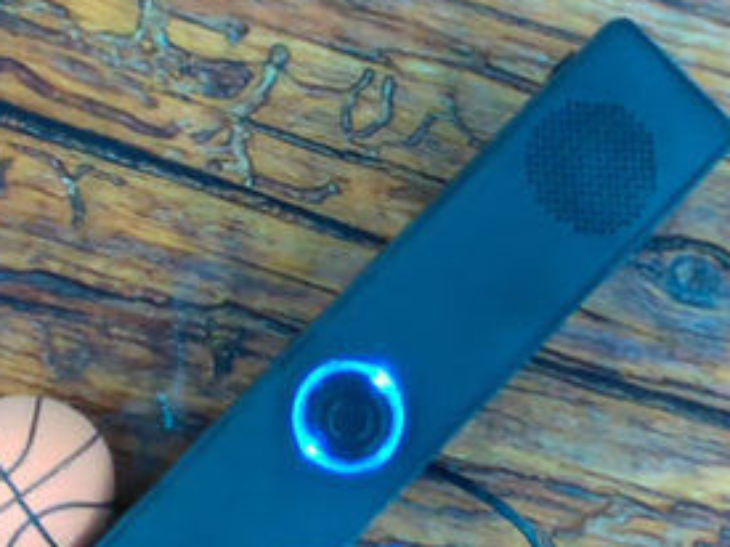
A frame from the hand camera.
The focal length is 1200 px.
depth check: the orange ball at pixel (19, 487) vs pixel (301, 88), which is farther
pixel (301, 88)
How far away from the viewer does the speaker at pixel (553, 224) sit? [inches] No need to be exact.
roughly 15 in
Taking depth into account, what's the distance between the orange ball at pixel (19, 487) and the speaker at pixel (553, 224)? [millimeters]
roughly 190 mm
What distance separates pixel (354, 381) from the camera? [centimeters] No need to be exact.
roughly 39 cm
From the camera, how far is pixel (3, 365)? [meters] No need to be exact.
roughly 0.43 m
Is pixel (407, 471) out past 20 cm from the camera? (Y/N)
Y
